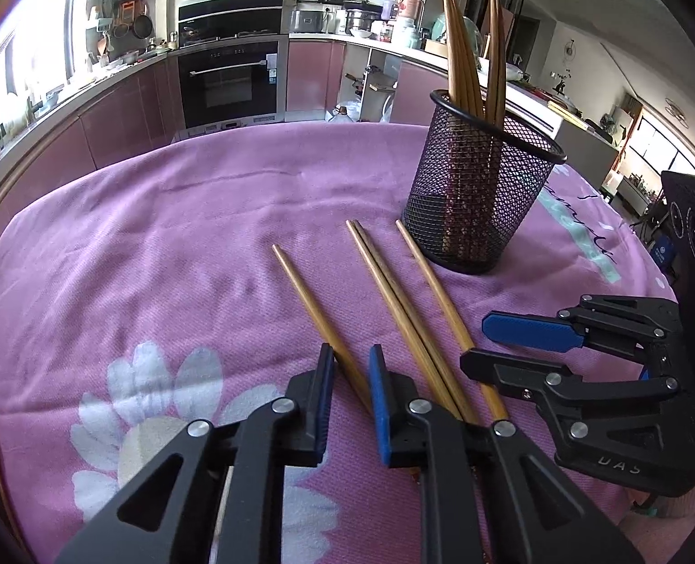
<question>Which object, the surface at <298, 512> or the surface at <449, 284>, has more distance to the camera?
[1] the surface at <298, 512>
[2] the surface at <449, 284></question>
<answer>2</answer>
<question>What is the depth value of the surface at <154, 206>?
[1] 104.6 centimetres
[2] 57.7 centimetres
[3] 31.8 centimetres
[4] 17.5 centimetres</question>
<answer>4</answer>
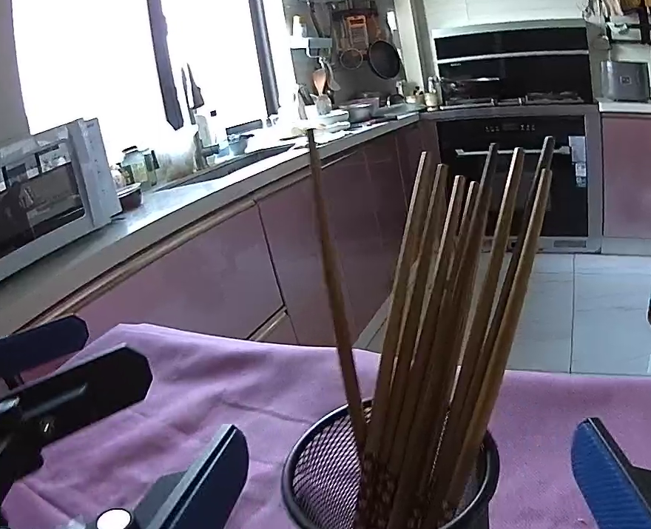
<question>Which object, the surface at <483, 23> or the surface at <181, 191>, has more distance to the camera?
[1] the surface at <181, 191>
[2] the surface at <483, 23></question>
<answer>2</answer>
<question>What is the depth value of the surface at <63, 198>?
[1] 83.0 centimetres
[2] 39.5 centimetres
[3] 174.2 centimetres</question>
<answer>1</answer>
